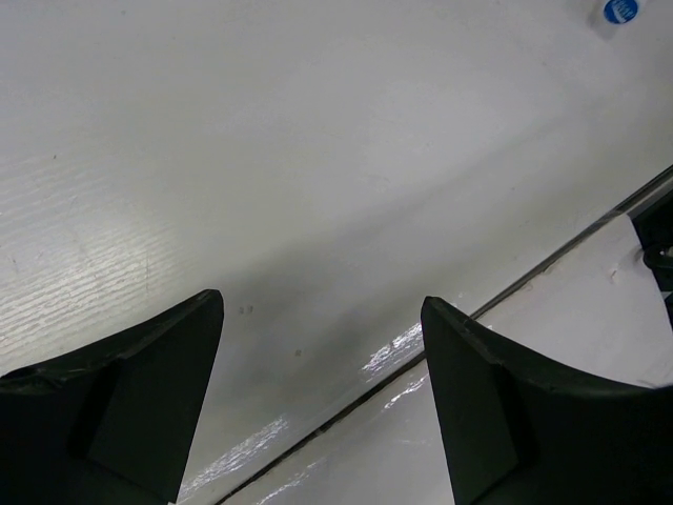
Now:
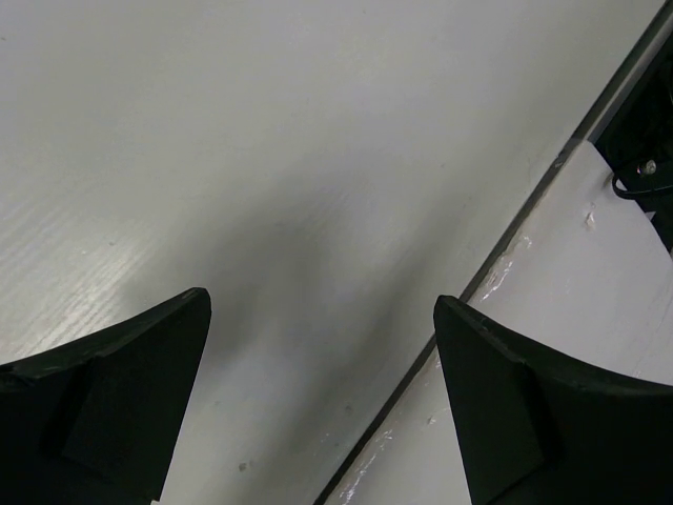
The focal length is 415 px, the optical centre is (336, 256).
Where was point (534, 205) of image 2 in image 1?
[574, 247]
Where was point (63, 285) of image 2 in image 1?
[227, 156]
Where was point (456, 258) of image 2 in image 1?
[505, 261]
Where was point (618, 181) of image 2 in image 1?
[645, 254]
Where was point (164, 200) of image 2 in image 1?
[314, 127]
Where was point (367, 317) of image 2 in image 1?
[427, 276]
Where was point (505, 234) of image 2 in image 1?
[546, 259]
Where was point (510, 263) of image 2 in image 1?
[545, 283]
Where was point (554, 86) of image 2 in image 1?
[610, 165]
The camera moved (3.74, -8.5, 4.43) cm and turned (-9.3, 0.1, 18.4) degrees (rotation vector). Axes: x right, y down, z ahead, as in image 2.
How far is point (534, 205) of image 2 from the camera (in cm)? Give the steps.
In image 1: (574, 247)
Lens distortion: small
With the camera's turn undone = (574, 247) rotated by (9.3, -0.1, -18.4) degrees = (554, 102)
Disparity in y = 102 - 205 = -103 px
Pixels from centre = 102 - 256 = -154 px
Depth = (focal length * move down - pixels from centre * move ahead) / disparity = (415 * (-8.5) - (-154) * 4.43) / (-103) = (-3527.5 - (-682.22)) / (-103) = -2845.28 / (-103) = 27.6 cm
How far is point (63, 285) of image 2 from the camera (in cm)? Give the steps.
In image 1: (227, 156)
Lens distortion: small
With the camera's turn undone = (227, 156) rotated by (9.3, -0.1, -18.4) degrees = (183, 125)
Disparity in y = 125 - 285 = -160 px
Pixels from centre = 125 - 256 = -131 px
Depth = (focal length * move down - pixels from centre * move ahead) / disparity = (415 * (-8.5) - (-131) * 4.43) / (-160) = (-3527.5 - (-580.33)) / (-160) = -2947.17 / (-160) = 18.4 cm
